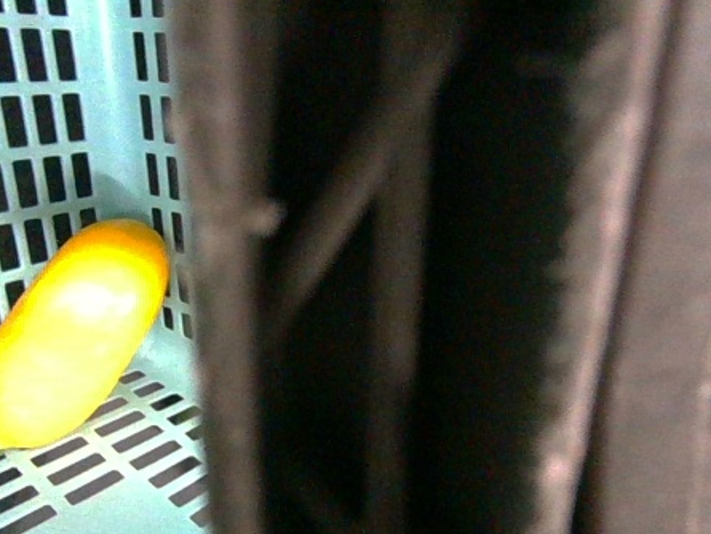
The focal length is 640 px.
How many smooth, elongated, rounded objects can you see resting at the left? Just one
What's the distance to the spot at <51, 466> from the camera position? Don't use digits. Twenty-eight centimetres
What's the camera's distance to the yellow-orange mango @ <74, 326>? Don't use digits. Twenty-seven centimetres
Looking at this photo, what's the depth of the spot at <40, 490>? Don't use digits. Twenty-six centimetres
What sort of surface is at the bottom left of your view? It is the pale blue-green floor of a basket, with rows of slots in it.
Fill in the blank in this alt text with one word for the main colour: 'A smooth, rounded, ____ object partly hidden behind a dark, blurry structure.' Yellow
